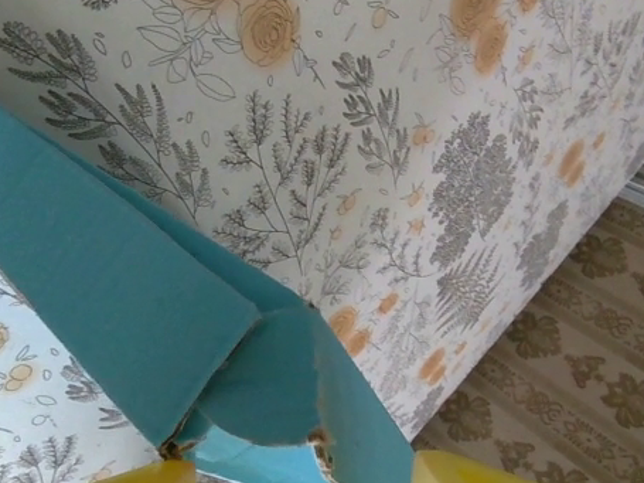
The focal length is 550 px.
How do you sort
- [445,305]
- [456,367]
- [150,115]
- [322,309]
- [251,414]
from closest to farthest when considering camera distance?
[251,414] → [150,115] → [322,309] → [445,305] → [456,367]

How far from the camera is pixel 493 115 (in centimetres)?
38.8

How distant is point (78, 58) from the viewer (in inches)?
6.84

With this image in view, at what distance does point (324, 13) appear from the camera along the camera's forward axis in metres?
0.237

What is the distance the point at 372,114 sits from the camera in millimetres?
294

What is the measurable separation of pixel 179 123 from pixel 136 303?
13.1 cm

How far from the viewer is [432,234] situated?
1.362ft

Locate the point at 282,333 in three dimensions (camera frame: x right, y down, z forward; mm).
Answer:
(-7, 15, 89)

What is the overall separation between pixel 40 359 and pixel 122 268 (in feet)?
0.484

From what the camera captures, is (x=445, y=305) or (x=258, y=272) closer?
(x=258, y=272)

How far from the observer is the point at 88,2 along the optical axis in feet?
0.551

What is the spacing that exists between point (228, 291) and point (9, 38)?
0.394 feet

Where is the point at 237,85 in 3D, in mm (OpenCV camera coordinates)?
(-34, -62, 223)

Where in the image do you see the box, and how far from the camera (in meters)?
(102,248), 0.105 meters

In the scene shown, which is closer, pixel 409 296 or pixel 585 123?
pixel 409 296

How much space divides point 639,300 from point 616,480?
0.227 meters

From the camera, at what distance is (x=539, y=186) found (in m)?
0.520

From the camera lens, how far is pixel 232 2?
0.203 m
